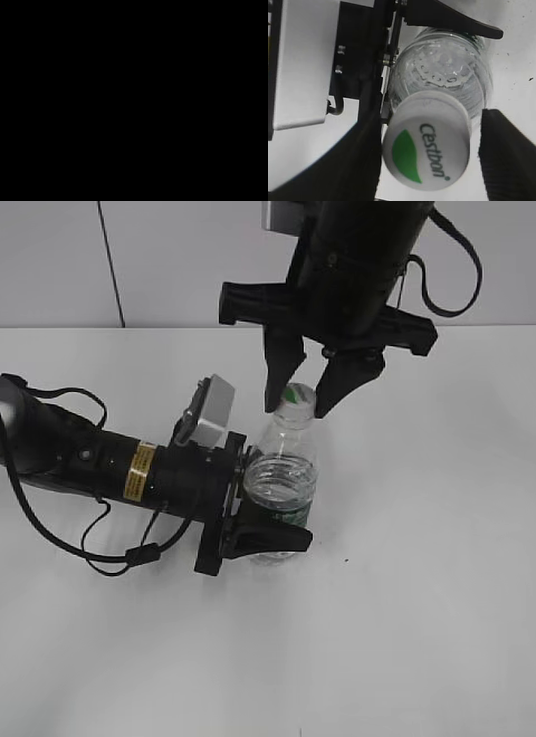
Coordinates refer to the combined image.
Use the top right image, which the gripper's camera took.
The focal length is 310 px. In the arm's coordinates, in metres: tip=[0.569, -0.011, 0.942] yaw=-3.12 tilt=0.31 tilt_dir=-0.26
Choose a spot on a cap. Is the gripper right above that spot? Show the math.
Cap: pixel (427, 146)
Where the gripper would land: (431, 133)
Offset right in the image ≈ 0.003 m
Offset up in the image ≈ 0.002 m
Image right, in the arm's axes = (cos(yaw), sin(yaw)) = (cos(-3.12), sin(-3.12)) = (-1.000, -0.022)
Image up, in the arm's axes = (-sin(yaw), cos(yaw)) = (0.022, -1.000)
Move = offset right · image right + offset up · image up = 0.003 · (-1.000, -0.022) + 0.002 · (0.022, -1.000) = (-0.003, -0.002) m
Goal = tip + move = (0.569, -0.011) + (-0.003, -0.002) = (0.566, -0.013) m
Length of the move = √((-0.003)² + (-0.002)²) = 0.004 m
Lined up (within 0.02 m)? 0.004 < 0.02, so yes
